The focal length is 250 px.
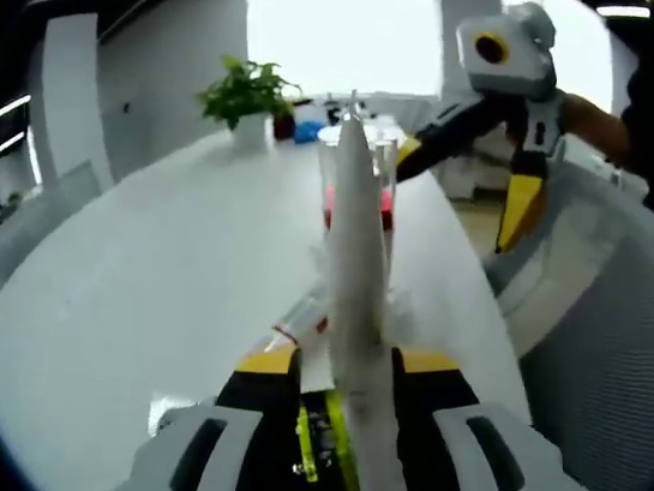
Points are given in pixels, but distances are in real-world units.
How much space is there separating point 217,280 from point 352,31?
2.26 meters

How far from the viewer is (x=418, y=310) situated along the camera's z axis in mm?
232

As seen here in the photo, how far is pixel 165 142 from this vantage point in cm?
218.3

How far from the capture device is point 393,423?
0.14 m

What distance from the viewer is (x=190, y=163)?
0.80 meters

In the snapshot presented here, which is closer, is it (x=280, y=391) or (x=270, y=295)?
(x=280, y=391)

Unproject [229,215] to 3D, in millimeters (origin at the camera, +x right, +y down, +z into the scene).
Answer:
(-171, -52, 424)

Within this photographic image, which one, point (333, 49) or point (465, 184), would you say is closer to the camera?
point (333, 49)

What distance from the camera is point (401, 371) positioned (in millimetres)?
86

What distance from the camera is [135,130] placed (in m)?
2.03

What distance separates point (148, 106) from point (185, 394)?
2985mm

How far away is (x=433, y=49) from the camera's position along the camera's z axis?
5.207 ft

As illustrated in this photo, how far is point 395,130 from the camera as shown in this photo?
101.7 cm

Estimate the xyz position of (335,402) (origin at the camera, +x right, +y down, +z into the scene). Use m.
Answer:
(0.005, 0.114, 0.160)

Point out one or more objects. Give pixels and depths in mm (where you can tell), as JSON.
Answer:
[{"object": "grey mesh chair", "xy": [625, 341]}, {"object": "white tube", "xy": [357, 293]}, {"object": "white pump bottle", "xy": [376, 203]}, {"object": "potted plant", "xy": [247, 95], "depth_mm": 725}]

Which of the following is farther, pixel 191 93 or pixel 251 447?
pixel 191 93

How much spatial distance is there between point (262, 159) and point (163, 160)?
642 millimetres

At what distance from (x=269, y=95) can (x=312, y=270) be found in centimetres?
78.0
